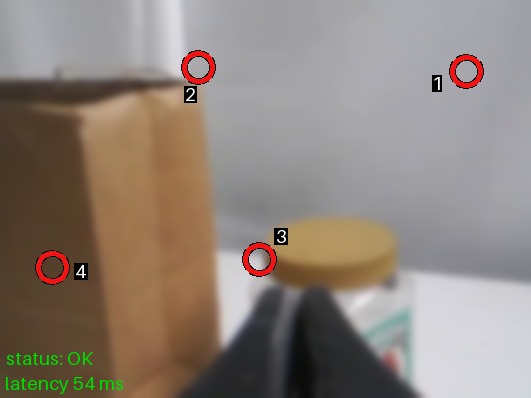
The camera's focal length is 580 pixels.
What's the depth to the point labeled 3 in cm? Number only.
79.0
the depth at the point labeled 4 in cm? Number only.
36.1
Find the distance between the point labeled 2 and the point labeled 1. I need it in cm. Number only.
39.9
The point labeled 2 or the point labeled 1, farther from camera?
point labeled 2
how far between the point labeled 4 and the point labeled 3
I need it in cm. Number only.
44.7
